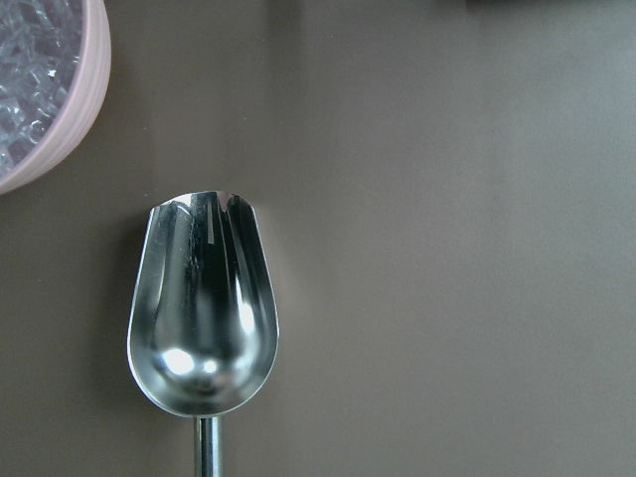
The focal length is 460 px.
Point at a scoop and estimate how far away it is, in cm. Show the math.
Position in the image: (204, 322)
Edges: (130, 322), (276, 344)
Apparent size = √((276 - 130)² + (344 - 322)²) = 148 px
Real size ≈ 9.8 cm
Depth = focal length × real size / apparent size = 460 × 9.8 / 148 = 30.5 cm
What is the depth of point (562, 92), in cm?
33.4
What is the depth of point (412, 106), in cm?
33.3
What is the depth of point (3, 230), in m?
0.334
